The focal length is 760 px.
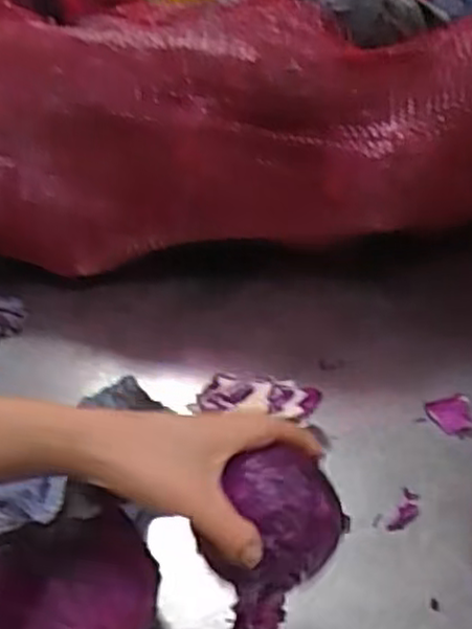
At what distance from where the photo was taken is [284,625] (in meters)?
0.518

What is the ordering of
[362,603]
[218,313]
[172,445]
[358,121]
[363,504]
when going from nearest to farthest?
1. [172,445]
2. [362,603]
3. [363,504]
4. [358,121]
5. [218,313]

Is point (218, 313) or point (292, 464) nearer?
point (292, 464)

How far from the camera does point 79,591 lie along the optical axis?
0.528m

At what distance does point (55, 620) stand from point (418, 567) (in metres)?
0.261

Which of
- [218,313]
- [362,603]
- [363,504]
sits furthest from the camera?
[218,313]

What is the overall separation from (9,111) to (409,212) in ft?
1.376

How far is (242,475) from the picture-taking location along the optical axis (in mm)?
442

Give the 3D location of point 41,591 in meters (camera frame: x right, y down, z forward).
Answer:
(-0.136, 0.194, 0.531)

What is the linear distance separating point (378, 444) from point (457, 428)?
0.072m

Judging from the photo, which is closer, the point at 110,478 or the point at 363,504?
the point at 110,478

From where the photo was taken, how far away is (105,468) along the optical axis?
420 mm

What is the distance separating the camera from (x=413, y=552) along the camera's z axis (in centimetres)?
55.9

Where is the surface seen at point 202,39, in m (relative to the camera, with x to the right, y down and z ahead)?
(-0.032, -0.272, 0.763)

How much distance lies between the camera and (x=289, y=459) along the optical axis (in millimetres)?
454

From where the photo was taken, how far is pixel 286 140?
0.732 metres

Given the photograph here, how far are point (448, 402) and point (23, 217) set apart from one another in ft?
1.548

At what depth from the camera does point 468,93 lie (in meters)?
0.761

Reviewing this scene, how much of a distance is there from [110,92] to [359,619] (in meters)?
0.529

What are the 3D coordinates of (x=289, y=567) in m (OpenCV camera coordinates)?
(0.030, 0.144, 0.423)

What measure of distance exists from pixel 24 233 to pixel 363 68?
1.277ft

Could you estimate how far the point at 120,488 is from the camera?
42.2 centimetres

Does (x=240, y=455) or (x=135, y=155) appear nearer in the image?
(x=240, y=455)
